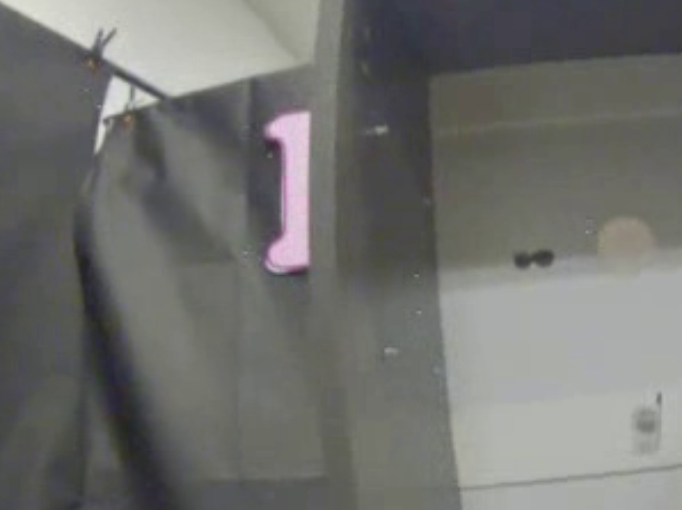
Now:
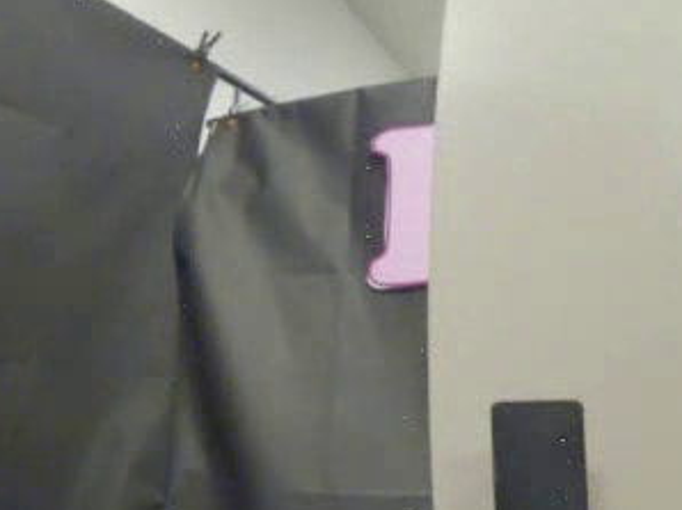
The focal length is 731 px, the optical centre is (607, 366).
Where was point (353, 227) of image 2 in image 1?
[251, 214]
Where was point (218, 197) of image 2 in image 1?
[117, 193]
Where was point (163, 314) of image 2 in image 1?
[68, 311]
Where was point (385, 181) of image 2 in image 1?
[279, 167]
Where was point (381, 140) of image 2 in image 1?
[274, 126]
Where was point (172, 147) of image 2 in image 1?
[70, 146]
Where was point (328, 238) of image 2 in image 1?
[226, 227]
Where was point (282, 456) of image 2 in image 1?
[193, 445]
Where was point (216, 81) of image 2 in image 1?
[111, 78]
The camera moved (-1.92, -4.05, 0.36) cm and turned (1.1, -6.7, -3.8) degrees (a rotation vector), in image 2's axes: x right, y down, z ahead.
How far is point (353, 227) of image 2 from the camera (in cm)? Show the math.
Same point in image 1: (251, 214)
Lens distortion: too large to triangulate
Estimated depth ≈ 118.5 cm
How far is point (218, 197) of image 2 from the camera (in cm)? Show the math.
Same point in image 1: (117, 193)
Lens distortion: too large to triangulate
Estimated depth ≈ 119.0 cm
